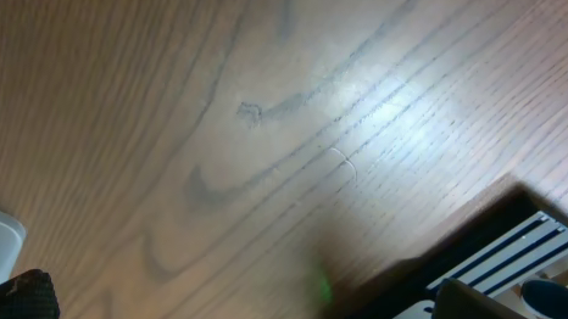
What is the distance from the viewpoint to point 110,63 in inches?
8.19

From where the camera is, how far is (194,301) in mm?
346

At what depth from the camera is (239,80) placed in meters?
0.224

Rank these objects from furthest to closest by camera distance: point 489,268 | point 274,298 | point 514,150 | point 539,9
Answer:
point 274,298
point 489,268
point 514,150
point 539,9

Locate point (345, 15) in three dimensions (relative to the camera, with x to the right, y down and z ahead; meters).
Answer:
(0.031, -0.074, 0.209)

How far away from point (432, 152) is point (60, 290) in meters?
0.316

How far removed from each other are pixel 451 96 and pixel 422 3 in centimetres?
6.2

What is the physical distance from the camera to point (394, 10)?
210mm

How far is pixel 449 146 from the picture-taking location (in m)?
0.268

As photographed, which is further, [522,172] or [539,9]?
[522,172]

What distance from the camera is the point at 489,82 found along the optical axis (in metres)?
0.242

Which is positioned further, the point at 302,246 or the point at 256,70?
the point at 302,246

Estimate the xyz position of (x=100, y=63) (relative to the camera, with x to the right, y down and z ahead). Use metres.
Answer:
(-0.101, -0.053, 0.207)

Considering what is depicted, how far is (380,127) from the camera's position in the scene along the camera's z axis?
0.253 metres

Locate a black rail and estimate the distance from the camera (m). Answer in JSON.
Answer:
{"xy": [511, 255], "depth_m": 0.306}

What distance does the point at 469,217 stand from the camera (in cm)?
31.0

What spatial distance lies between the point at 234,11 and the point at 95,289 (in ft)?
0.864

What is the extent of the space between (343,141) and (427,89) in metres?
0.057
